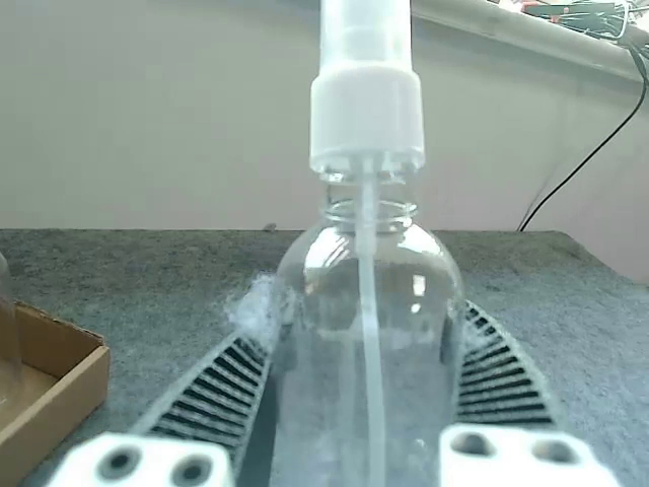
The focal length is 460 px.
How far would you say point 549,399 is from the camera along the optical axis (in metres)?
0.082

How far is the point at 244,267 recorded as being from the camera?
16.77 inches

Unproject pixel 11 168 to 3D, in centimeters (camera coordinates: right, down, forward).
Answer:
(-25.3, -6.0, 37.0)

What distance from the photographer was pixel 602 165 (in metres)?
0.677

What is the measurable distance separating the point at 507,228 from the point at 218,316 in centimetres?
47.5

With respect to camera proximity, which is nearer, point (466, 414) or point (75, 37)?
point (466, 414)

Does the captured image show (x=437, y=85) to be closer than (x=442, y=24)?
No

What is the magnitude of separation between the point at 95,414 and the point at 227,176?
0.823 ft

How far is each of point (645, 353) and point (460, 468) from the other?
0.494 m

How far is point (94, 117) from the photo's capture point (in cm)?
37.6

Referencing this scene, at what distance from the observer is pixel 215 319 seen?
0.355m

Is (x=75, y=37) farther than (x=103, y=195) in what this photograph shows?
No

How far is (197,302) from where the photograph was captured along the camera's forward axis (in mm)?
367

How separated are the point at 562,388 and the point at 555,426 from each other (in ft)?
1.145

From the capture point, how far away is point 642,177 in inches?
28.75

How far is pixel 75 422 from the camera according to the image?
0.801 ft

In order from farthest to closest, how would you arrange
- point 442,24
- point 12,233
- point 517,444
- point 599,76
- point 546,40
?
point 599,76, point 546,40, point 442,24, point 12,233, point 517,444

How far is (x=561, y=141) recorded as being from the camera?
24.36 inches

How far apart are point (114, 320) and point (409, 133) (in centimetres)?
29.5

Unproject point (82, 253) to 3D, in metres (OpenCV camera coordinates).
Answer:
(-0.206, 0.009, 0.391)

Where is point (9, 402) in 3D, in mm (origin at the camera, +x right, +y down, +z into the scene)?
(-174, 88, 251)

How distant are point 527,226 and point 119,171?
0.557 metres

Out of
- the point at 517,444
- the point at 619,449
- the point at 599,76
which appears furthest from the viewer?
the point at 599,76
